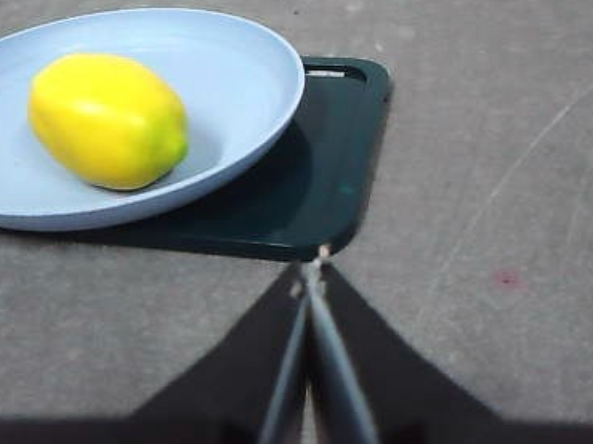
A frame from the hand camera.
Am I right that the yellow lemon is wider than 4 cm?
yep
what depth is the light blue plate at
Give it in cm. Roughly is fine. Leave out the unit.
40
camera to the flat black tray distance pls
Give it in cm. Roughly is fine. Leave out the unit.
33
